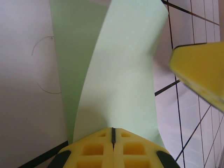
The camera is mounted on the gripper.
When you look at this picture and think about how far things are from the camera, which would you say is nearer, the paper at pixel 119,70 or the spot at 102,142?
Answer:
Should be the spot at 102,142.
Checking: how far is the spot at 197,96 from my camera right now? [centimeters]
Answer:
It's roughly 23.1 cm from the lens.
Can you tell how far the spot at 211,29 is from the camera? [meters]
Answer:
Its depth is about 0.303 m.
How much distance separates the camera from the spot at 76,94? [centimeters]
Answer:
The camera is 7.1 cm from the spot at 76,94.
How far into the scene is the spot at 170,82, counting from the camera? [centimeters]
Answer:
About 15.5 cm.
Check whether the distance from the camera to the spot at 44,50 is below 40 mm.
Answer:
Nope.
